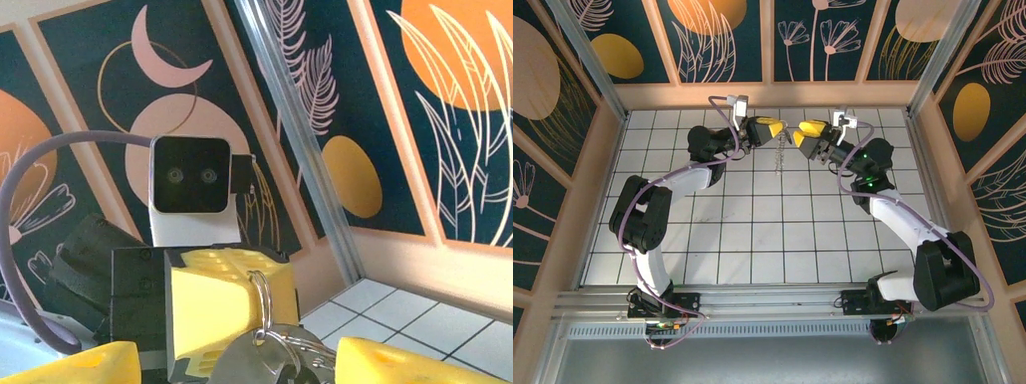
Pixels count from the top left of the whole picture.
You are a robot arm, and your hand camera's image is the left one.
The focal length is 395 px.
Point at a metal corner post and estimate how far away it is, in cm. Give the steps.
Location: (294, 121)
Endpoints: (285, 129), (309, 120)
Size in pixels = sqrt((309 - 285)^2 + (129 - 120)^2) = 26 px
Physical size: about 5.4 cm
Distance = focal length * physical size / size in pixels = 395 * 5.4 / 26 = 82.0 cm
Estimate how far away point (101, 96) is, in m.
0.729
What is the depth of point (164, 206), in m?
0.209
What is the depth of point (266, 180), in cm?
84.8
